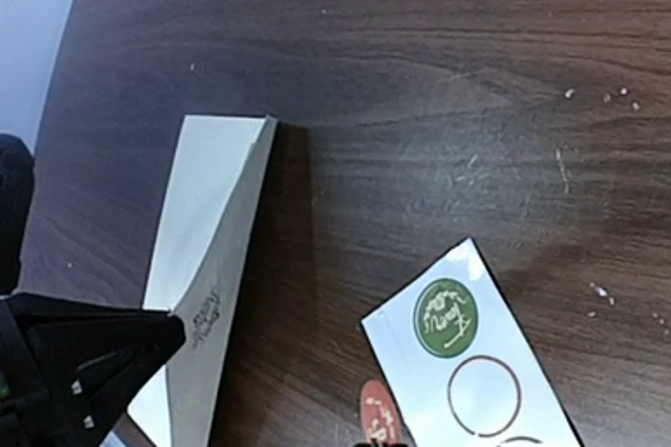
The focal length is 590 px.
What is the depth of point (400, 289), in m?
0.250
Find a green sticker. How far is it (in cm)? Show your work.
Pixel: (445, 315)
Endpoints: (445, 279), (445, 357)
Span in the image = 357 - 279 = 78 px
Actual span ≈ 3.2 cm
Distance = focal length · actual span / span in the image = 590 · 3.2 / 78 = 24.2 cm
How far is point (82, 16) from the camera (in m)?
0.614
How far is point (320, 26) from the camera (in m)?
0.320
